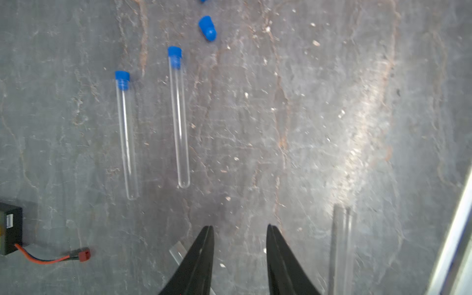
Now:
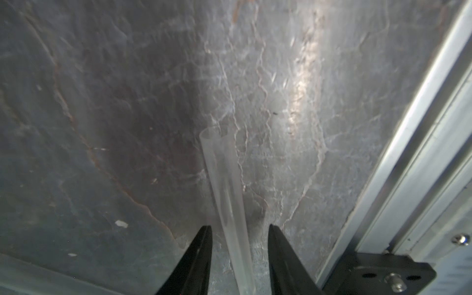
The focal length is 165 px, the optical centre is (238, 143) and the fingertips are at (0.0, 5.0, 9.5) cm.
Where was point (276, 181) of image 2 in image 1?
[371, 250]
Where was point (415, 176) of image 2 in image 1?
out of view
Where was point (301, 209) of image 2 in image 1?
[387, 277]
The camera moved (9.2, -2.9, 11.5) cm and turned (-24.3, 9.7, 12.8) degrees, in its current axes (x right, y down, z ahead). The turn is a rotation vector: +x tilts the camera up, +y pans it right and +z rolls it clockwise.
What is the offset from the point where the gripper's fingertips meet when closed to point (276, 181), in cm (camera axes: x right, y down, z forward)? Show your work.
Match in image 1: (371, 250)
Lens distortion: small
Without the rotation = (371, 250) rotated by (24.3, -9.7, -12.8) degrees = (327, 141)
Shift in x = 327 − 276 = 51 px
Pixels from centre = 327 − 238 = 89 px
Depth = (focal length × move right − pixels from centre × move ahead) ÷ shift = (165 × 9.2 − 89 × 11.5) ÷ 51 = (1518 − 1023.5) ÷ 51 = 494.5 ÷ 51 = 9.7 cm
Right of the camera ≈ 2.2 cm
Down from the camera ≈ 2.1 cm
Offset = (right, down, depth) − fingertips = (2.2, 2.1, 9.7) − (0.0, 5.0, 9.5) = (2.2, -2.9, 0.2) cm
Between the fingers? no
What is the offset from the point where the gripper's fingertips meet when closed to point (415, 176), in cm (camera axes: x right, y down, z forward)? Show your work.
Match in image 1: out of view, so can't triangulate
Depth ≈ 9.5 cm
Right of the camera = (x − centre x) × depth ÷ focal length = (415 − 238) × 9.5 ÷ 165 = 10.2 cm
Down from the camera = (y − centre y) × depth ÷ focal length = (176 − 143) × 9.5 ÷ 165 = 1.9 cm
Offset = (right, down, depth) − fingertips = (10.2, 1.9, 9.5) − (0.0, 5.0, 9.5) = (10.2, -3.1, 0.0) cm
Between the fingers? no
